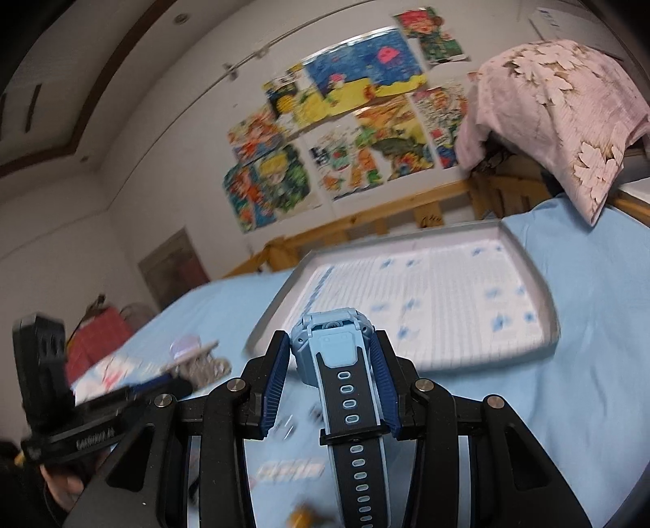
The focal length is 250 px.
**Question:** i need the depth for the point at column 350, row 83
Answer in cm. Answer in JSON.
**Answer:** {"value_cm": 89.6}

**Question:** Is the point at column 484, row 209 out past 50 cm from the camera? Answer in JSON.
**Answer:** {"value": true}

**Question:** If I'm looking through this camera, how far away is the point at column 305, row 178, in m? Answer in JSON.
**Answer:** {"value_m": 1.154}

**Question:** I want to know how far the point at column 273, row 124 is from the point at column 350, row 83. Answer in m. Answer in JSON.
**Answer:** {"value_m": 0.434}

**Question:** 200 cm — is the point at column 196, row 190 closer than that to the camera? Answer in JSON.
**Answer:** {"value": true}

